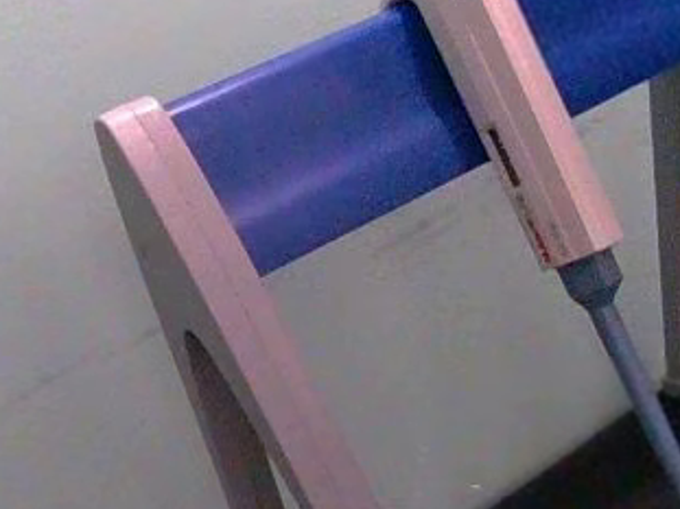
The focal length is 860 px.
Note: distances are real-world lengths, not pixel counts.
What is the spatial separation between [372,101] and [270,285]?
0.589ft

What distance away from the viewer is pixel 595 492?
50.3cm

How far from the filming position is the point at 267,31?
1.565 feet

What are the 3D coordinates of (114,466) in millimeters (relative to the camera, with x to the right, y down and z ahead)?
(-118, 111, 436)

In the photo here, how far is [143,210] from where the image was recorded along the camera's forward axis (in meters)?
0.283

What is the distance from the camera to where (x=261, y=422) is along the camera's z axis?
0.278 metres

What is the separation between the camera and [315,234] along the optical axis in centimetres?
30.2

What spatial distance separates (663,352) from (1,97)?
1.449 ft

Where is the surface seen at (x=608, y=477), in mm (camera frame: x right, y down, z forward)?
(154, 129, 513)

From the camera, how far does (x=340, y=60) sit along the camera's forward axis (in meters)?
0.313

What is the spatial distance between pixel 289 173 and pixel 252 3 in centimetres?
20.5

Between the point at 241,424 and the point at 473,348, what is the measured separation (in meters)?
0.212

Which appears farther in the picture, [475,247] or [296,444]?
[475,247]

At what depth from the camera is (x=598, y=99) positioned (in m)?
0.371

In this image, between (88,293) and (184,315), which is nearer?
(184,315)

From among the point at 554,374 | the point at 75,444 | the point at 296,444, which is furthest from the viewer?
the point at 554,374

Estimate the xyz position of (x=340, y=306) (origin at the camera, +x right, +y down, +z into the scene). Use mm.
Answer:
(-1, 30, 497)

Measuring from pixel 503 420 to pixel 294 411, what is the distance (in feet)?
0.993

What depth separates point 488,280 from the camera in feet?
1.793

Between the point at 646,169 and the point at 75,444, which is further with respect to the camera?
the point at 646,169

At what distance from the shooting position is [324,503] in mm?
272

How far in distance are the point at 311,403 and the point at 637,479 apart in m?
0.293

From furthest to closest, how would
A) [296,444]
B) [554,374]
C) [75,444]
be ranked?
[554,374], [75,444], [296,444]
